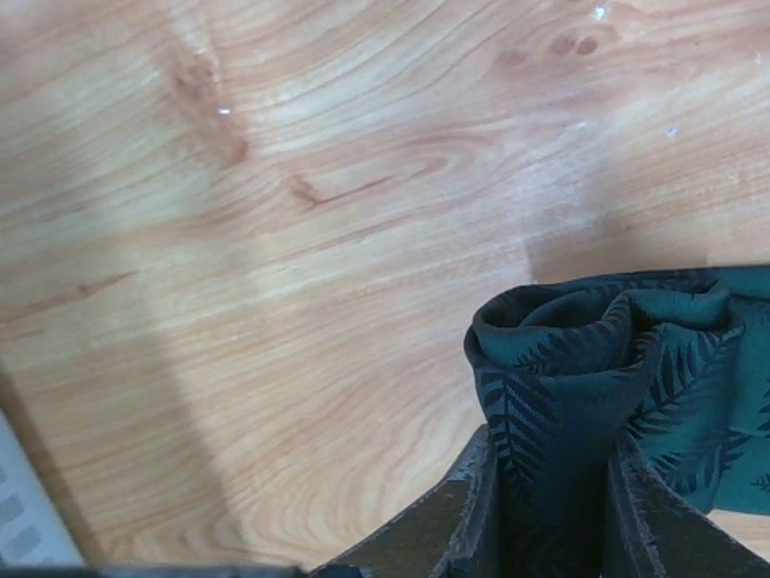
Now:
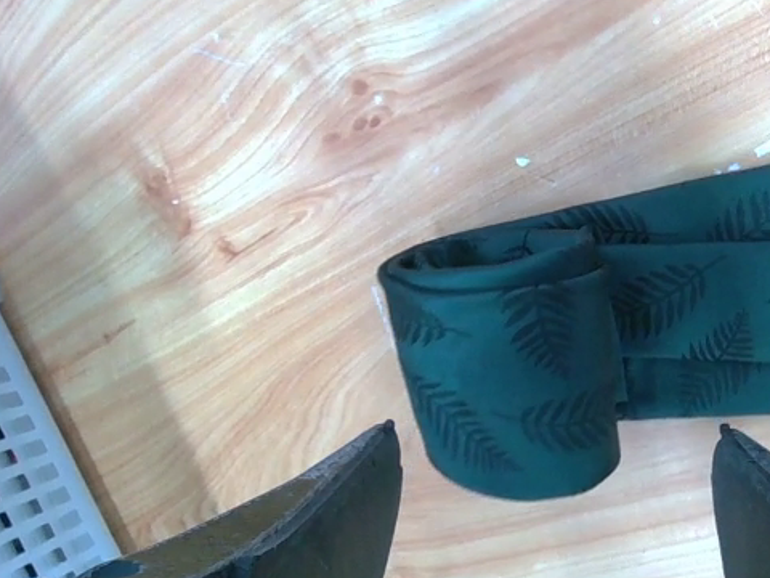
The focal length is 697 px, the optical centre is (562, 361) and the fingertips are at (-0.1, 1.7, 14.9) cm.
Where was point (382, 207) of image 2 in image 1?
[574, 173]
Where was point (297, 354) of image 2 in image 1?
[397, 352]
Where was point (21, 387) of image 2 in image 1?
out of view
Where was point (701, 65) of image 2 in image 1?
out of view
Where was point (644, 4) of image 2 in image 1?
out of view
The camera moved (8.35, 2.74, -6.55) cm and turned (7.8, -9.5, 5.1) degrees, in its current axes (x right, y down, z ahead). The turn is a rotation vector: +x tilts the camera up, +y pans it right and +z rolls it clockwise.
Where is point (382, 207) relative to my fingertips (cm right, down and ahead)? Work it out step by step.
Match in image 1: (574, 173)
Lens distortion: small
Corrected for the turn = (574, 173) rotated by (-7.8, 9.5, -5.1) degrees = (677, 264)
Disparity in x = 677 − 382 = 295 px
Pixels from centre = 677 − 562 = 115 px
Depth = (focal length × move right − pixels from centre × move ahead) / disparity = (697 × 8.35 − 115 × (-6.55)) / 295 = (5819.95 − (-753.25)) / 295 = 6573.2 / 295 = 22.3 cm
Right of the camera = (x − centre x) × depth / focal length = (382 − 562) × 22.3 / 697 = -5.8 cm
Down from the camera = (y − centre y) × depth / focal length = (207 − 361) × 22.3 / 697 = -4.9 cm
From the fingertips = (right, down, depth) − fingertips = (-5.8, -4.9, 22.3) − (-0.1, 1.7, 14.9) = (-5.7, -6.6, 7.4) cm
If I closed now, would that point be between the fingertips? no
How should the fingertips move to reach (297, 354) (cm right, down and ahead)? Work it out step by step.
Match in image 1: (397, 352)
Lens distortion: small
Corrected for the turn = (397, 352) rotated by (-7.8, 9.5, -5.1) degrees = (519, 456)
Disparity in x = 519 − 297 = 222 px
Pixels from centre = 519 − 562 = -43 px
Depth = (focal length × move right − pixels from centre × move ahead) / disparity = (697 × 8.35 − (-43) × (-6.55)) / 222 = (5819.95 − 281.65) / 222 = 5538.3 / 222 = 24.9 cm
Right of the camera = (x − centre x) × depth / focal length = (297 − 562) × 24.9 / 697 = -9.5 cm
Down from the camera = (y − centre y) × depth / focal length = (354 − 361) × 24.9 / 697 = -0.3 cm
From the fingertips = (right, down, depth) − fingertips = (-9.5, -0.3, 24.9) − (-0.1, 1.7, 14.9) = (-9.4, -2.0, 10.0) cm
If I closed now, would that point be between the fingertips? no
